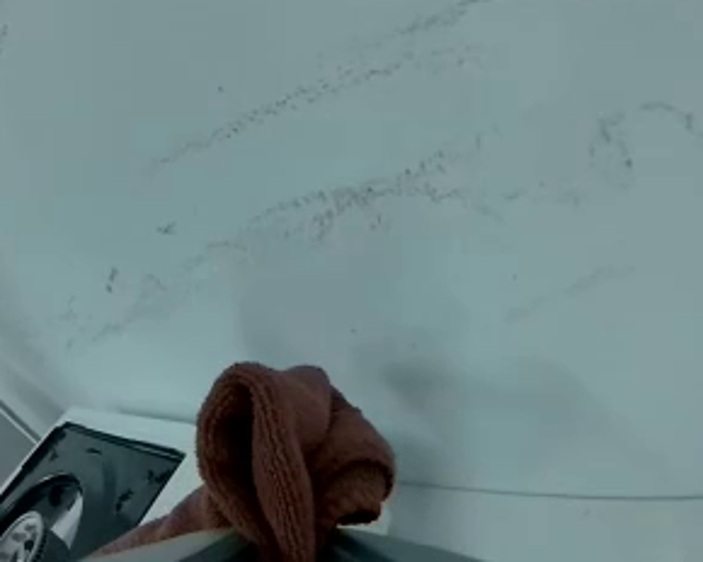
Prompt: Which one is more in the foreground, the spot at pixel (359, 274) or the spot at pixel (558, 185)?
Response: The spot at pixel (558, 185)

Prompt: What depth does the camera see the spot at pixel (420, 148) at?
Response: 100mm

Prompt: Is the spot at pixel (609, 383) or the spot at pixel (532, 98) the nearer one?
Response: The spot at pixel (532, 98)

Prompt: how far between the spot at pixel (359, 274) and the spot at pixel (420, 148)
Response: 47mm

Prompt: How much distance separates the camera from the spot at pixel (299, 400)?
Response: 95mm

